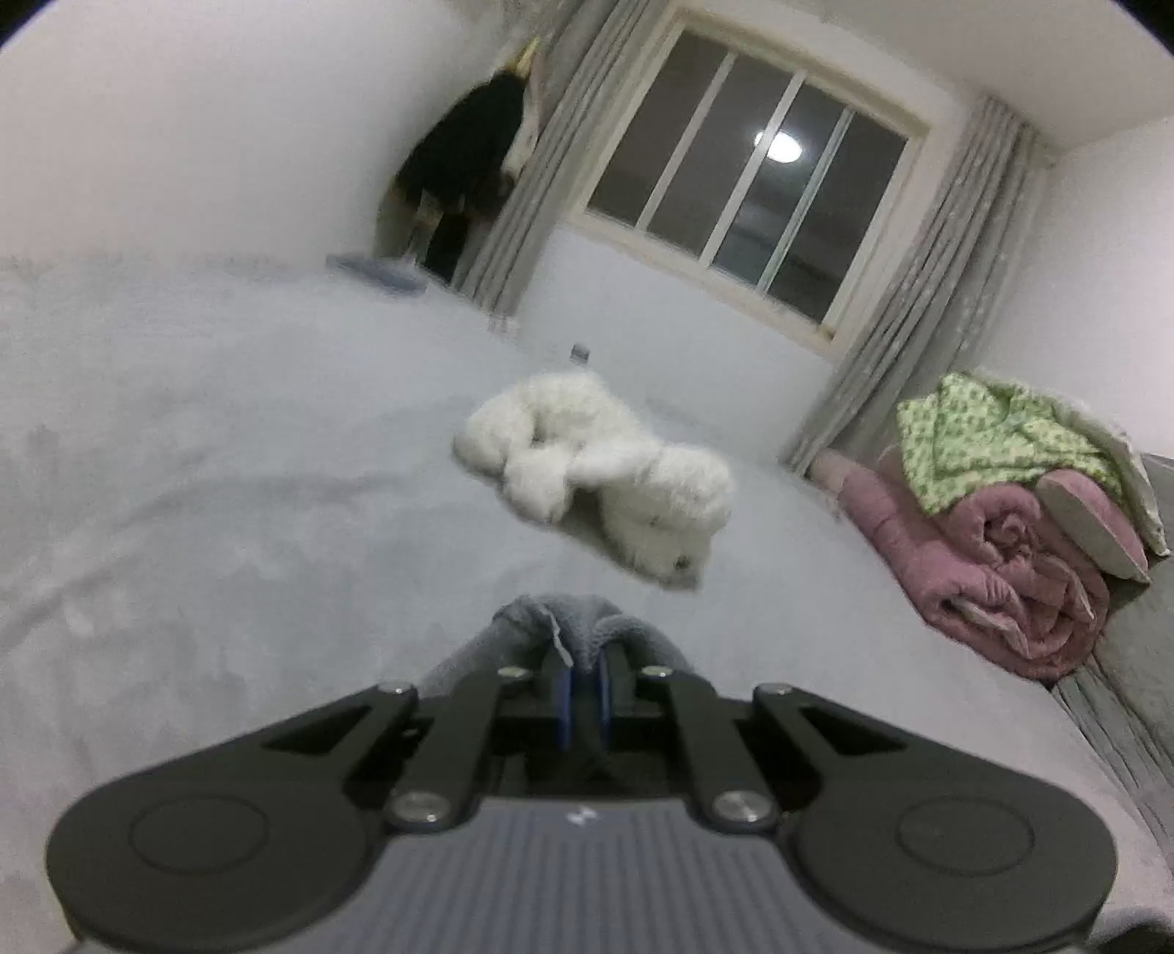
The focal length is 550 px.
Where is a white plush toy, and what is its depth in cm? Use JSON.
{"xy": [556, 435], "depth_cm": 54.0}
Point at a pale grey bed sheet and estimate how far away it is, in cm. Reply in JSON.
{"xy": [242, 525], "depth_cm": 28.2}
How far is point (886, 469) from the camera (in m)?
1.177
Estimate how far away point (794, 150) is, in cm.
197.9
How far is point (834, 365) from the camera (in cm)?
216.1
